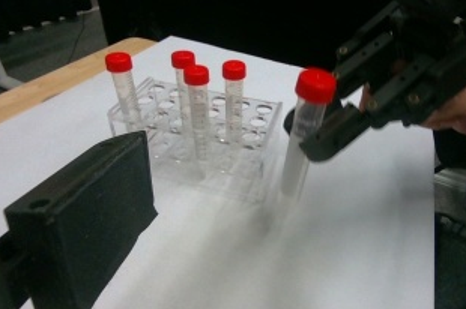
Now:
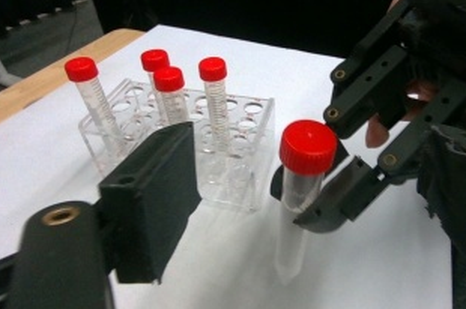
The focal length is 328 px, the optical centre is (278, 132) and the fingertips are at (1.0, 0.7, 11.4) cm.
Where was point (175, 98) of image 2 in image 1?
[199, 93]
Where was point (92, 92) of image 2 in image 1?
[125, 83]
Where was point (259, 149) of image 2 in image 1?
[267, 146]
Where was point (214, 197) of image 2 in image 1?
[223, 186]
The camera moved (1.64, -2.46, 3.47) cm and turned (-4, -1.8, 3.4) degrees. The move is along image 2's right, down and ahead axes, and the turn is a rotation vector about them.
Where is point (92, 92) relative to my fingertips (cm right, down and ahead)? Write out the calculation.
Match in image 1: (125, 83)
Lens distortion: small
Corrected for the turn = (125, 83) rotated by (4, 1.8, -3.4) degrees = (132, 69)
Parallax in x = 132 − 92 = 40 px
Pixels from centre = 132 − 278 = -146 px
Depth = (focal length × move right − pixels from centre × move ahead) / parallax = (328 × 1.64 − (-146) × 3.47) / 40 = (537.92 − (-506.62)) / 40 = 1044.54 / 40 = 26.1 cm
Right of the camera ≈ -15.0 cm
Down from the camera ≈ -3.2 cm
Offset = (right, down, depth) − fingertips = (-15.0, -3.2, 26.1) − (1.0, 0.7, 11.4) = (-16.0, -3.9, 14.7) cm
Between the fingers? no
